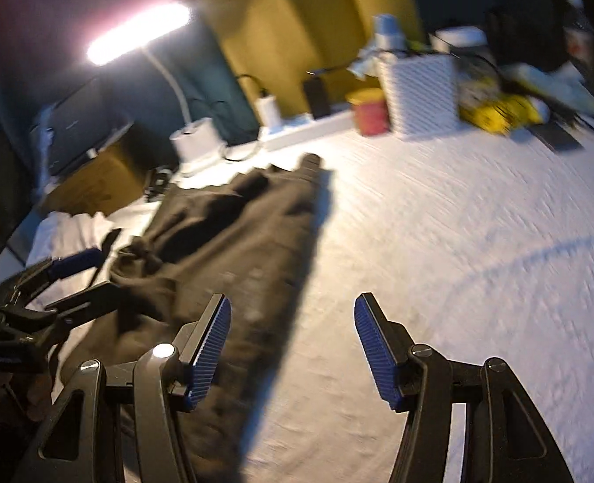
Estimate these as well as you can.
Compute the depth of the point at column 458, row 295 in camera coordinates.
Approx. 17.3 centimetres.

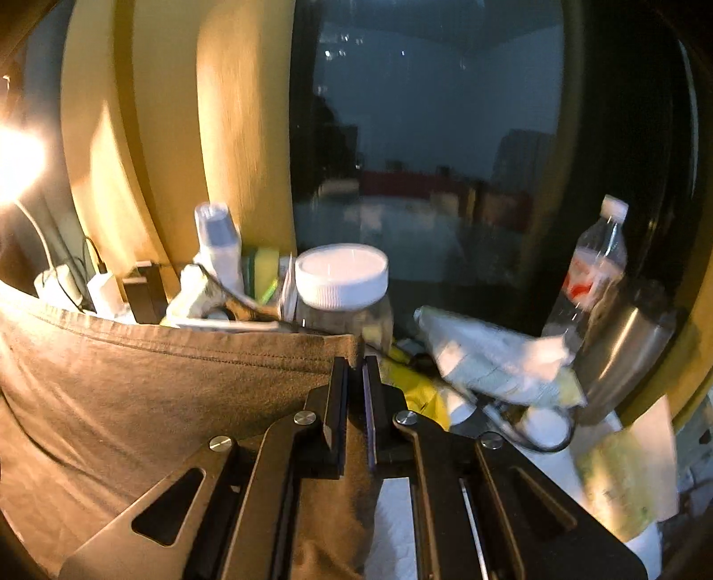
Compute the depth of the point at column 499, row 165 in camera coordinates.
Approx. 28.5 centimetres.

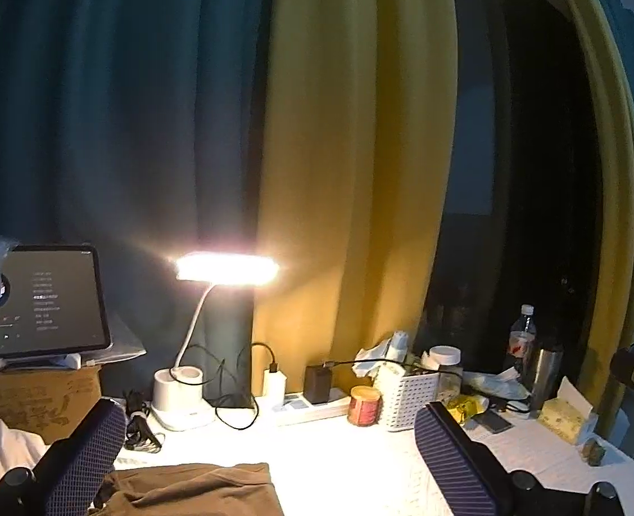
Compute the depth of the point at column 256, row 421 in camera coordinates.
Approx. 56.4 centimetres.

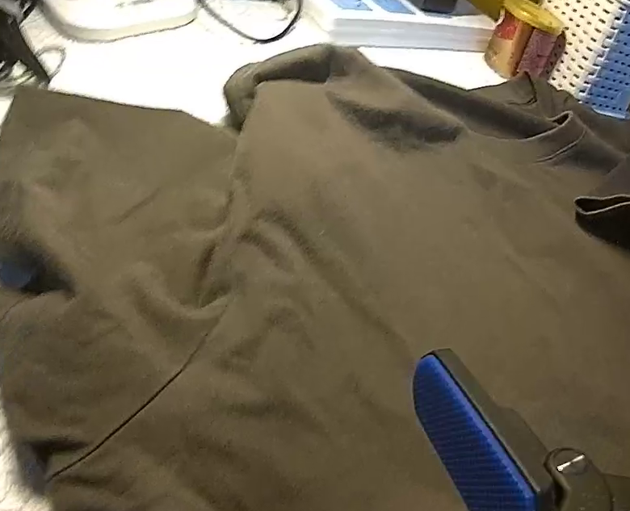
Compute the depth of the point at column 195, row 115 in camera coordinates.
Approx. 23.8 centimetres.

